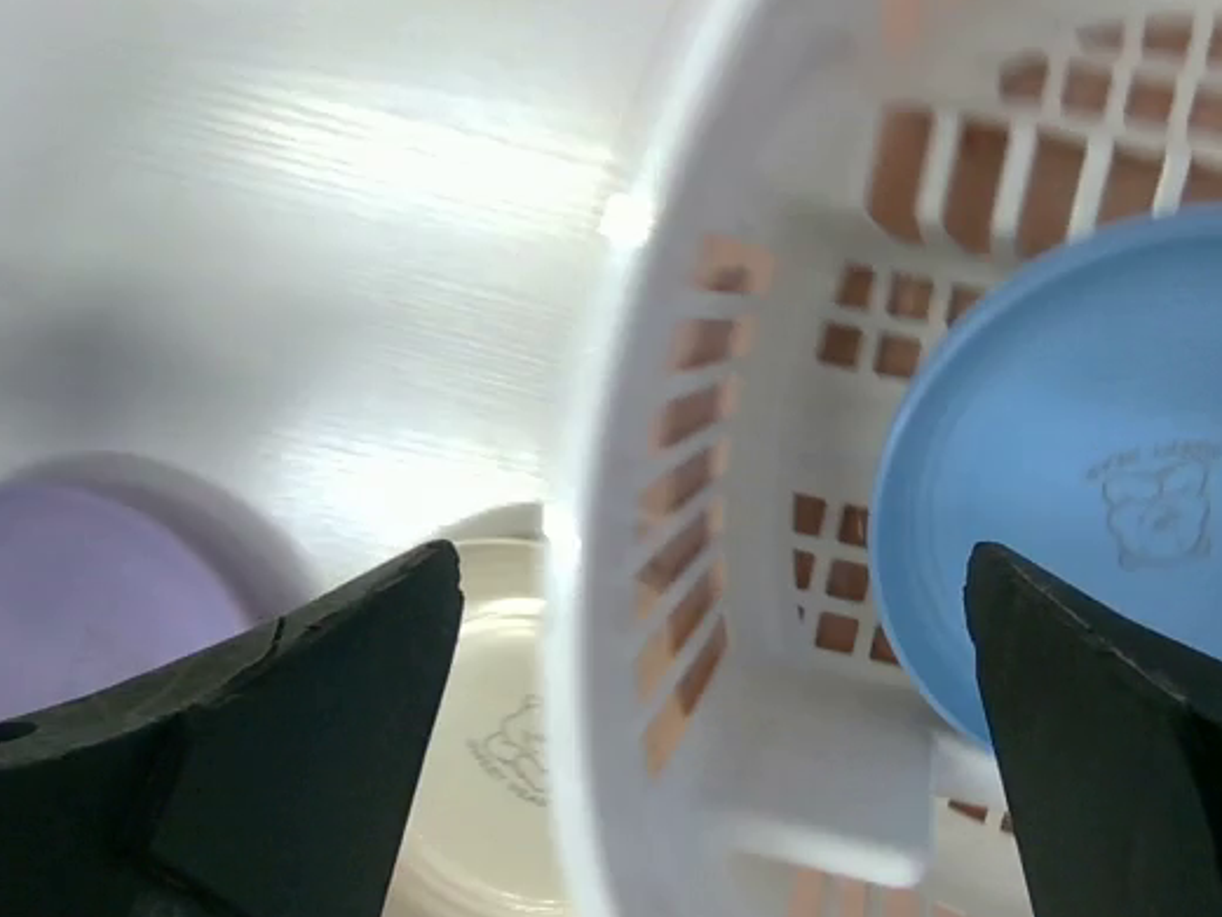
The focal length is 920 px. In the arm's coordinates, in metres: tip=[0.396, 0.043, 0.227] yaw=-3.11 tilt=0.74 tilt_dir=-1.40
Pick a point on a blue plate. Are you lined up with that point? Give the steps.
Blue plate: pixel (1204, 413)
Where the gripper would land if lowered vertically: (801, 419)
Offset right in the picture ≈ 0.132 m
Offset up in the picture ≈ 0.007 m
Picture right, in the arm's axes = (cos(yaw), sin(yaw)) = (cos(-3.11), sin(-3.11)) = (-1.000, -0.032)
Picture up, in the arm's axes = (-sin(yaw), cos(yaw)) = (0.032, -1.000)
Move = offset right · picture right + offset up · picture up = 0.132 · (-1.000, -0.032) + 0.007 · (0.032, -1.000) = (-0.132, -0.011) m
New position = tip + move = (0.396, 0.043) + (-0.132, -0.011) = (0.264, 0.032) m
Distance to move = √((-0.132)² + (-0.011)²) = 0.132 m
Lined up (within 0.02 m)? 0.132 ≥ 0.02, so no
